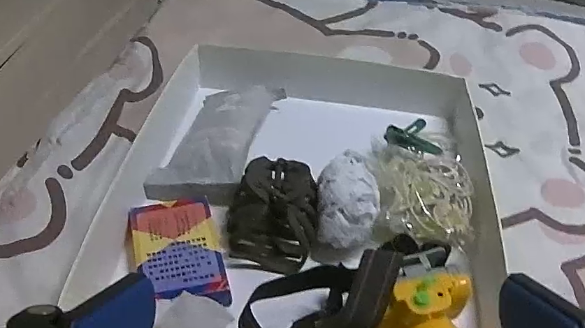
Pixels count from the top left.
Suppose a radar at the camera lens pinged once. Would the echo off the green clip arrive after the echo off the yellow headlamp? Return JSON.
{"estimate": "yes"}
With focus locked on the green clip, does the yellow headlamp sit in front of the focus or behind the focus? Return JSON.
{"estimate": "in front of the focus"}
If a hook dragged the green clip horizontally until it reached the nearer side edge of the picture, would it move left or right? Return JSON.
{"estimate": "right"}
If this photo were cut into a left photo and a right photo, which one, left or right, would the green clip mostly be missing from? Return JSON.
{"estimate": "left"}
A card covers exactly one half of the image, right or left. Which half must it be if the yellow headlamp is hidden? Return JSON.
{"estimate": "right"}
